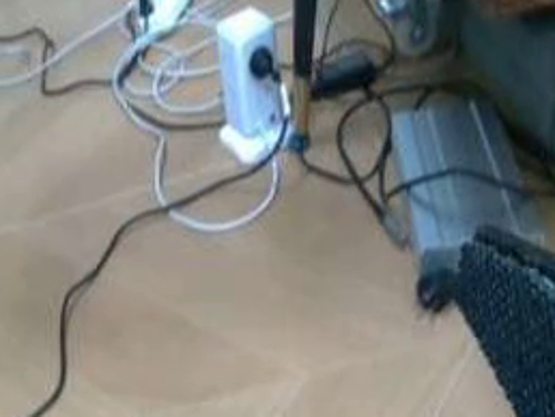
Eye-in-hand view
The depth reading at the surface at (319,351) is 845 millimeters.
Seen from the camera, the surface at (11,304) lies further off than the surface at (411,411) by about 189 millimeters.
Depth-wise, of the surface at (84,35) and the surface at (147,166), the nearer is the surface at (147,166).
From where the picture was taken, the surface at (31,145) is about 1271 millimeters away.
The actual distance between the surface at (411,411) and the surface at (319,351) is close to 120 millimeters.
